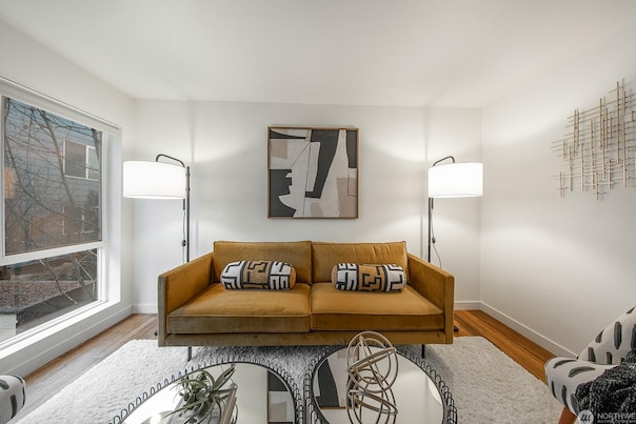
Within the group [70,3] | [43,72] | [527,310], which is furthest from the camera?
[527,310]

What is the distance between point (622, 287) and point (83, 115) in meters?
4.17

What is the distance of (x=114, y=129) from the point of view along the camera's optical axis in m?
2.23

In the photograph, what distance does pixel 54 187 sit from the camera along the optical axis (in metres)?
1.85

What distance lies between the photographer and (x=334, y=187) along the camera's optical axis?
2.45 m

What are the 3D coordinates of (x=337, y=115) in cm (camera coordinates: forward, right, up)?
(248, 22, 106)

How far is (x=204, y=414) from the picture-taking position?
87cm

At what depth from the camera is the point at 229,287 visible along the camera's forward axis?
76.0 inches

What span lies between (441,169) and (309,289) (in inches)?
62.1

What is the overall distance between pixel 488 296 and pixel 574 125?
5.68 feet

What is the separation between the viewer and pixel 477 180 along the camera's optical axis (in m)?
1.88

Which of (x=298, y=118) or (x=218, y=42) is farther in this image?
(x=298, y=118)

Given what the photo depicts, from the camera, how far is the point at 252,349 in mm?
1811

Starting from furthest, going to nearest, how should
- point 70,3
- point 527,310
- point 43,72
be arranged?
point 527,310 > point 43,72 > point 70,3

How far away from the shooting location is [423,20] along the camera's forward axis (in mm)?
1398

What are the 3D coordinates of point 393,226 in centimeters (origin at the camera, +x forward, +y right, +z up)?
(252, 84, -16)

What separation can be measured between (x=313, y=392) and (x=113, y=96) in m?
2.99

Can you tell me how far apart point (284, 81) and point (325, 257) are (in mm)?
1677

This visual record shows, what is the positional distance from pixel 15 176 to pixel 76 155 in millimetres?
494

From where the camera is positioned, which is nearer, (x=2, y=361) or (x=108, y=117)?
(x=2, y=361)

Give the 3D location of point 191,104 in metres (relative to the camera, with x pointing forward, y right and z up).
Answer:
(2.43, -1.36, 1.15)

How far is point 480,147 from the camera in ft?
8.38

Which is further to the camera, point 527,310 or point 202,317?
point 527,310
